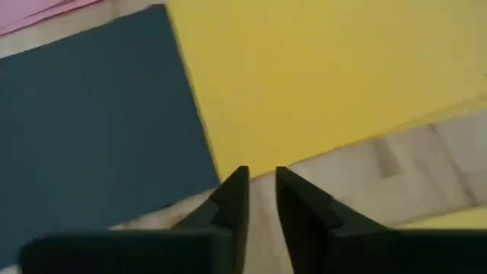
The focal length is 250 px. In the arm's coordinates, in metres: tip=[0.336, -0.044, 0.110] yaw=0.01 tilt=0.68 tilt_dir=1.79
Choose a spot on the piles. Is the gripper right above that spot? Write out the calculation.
Piles: pixel (342, 76)
Spot straight below the gripper: (276, 198)
Error right in the image ≈ 0.069 m
Error up in the image ≈ 0.117 m
Image right, in the arm's axes = (cos(yaw), sin(yaw)) = (cos(0.01), sin(0.01)) = (1.000, 0.010)
Image up, in the arm's axes = (-sin(yaw), cos(yaw)) = (-0.010, 1.000)
Move = error right × image right + error up × image up = 0.069 × (1.000, 0.010) + 0.117 × (-0.010, 1.000) = (0.068, 0.118) m
New position = tip + move = (0.336, -0.044) + (0.068, 0.118) = (0.404, 0.074) m
Distance to move = √(0.068² + 0.118²) = 0.136 m
Lined up (within 0.02 m)? 0.136 ≥ 0.02, so no
